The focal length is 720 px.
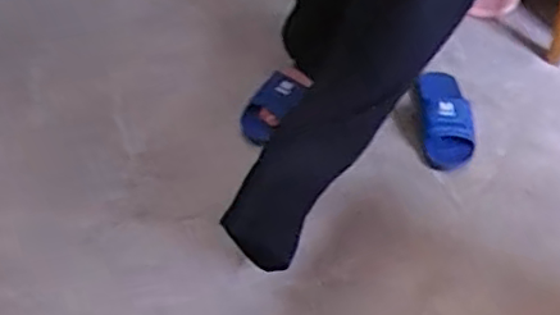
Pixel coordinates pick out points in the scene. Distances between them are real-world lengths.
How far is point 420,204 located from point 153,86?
52.1 centimetres

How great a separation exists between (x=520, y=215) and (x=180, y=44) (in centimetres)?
69.4

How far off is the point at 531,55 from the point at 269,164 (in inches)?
29.73

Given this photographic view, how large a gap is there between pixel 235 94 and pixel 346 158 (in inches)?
13.02

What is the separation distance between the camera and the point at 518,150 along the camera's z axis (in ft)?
4.46

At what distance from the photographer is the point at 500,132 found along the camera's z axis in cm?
138.8

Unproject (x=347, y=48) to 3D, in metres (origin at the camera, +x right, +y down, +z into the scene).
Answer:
(0.110, -0.175, 1.166)

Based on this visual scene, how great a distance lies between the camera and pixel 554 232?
126.4cm

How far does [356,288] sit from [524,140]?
49.8 centimetres

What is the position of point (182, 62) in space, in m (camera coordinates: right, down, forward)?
(-0.173, -0.170, 1.339)

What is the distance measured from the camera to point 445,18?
111.7 cm

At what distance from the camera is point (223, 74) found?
1365 mm

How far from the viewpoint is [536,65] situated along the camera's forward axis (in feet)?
4.96

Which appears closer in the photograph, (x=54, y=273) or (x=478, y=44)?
(x=54, y=273)

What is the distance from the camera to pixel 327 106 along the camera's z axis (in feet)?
3.50

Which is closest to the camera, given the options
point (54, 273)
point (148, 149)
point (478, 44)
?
point (54, 273)

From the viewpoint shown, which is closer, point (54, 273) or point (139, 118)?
point (54, 273)

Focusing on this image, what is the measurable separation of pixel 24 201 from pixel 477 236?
762mm

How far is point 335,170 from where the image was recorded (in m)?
1.11

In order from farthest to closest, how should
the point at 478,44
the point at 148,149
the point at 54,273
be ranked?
the point at 478,44 > the point at 148,149 > the point at 54,273

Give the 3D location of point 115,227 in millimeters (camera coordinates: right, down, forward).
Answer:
(-258, 112, 1173)

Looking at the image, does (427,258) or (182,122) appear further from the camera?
(182,122)

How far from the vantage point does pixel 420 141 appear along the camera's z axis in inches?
53.63
